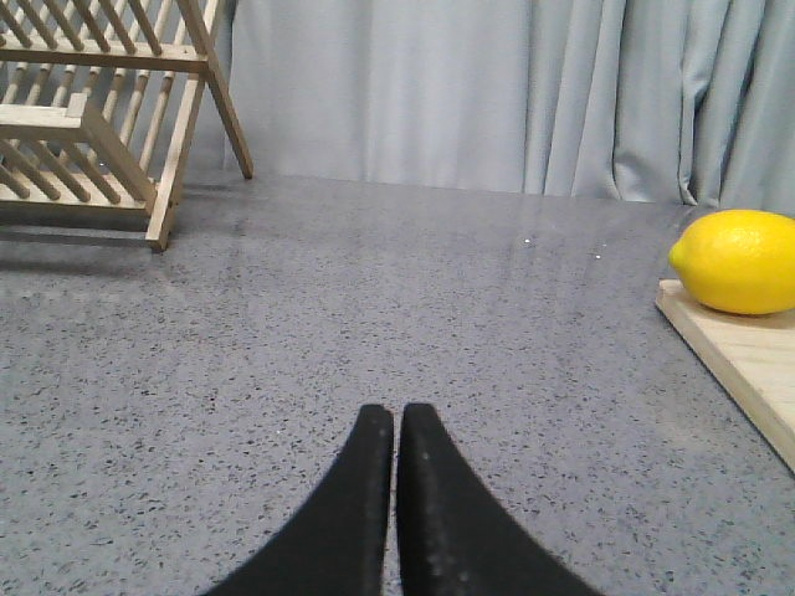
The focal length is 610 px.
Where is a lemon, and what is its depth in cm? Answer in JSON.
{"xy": [733, 260], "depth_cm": 35.3}
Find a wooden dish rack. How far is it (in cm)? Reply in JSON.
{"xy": [76, 155], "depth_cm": 40.5}
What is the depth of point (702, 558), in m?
0.22
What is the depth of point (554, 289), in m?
0.46
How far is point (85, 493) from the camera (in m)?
0.23
